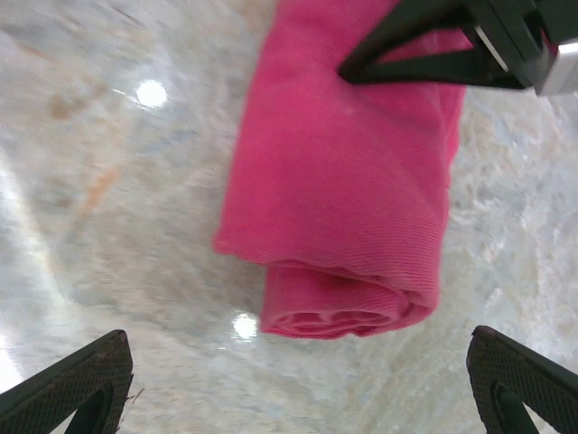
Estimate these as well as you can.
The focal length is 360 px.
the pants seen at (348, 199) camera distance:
14.5 centimetres
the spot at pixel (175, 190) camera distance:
19.2 centimetres
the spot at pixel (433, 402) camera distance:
24.7 centimetres
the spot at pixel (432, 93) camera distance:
17.6 centimetres
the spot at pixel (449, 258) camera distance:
26.0 centimetres
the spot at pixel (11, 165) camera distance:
16.5 centimetres
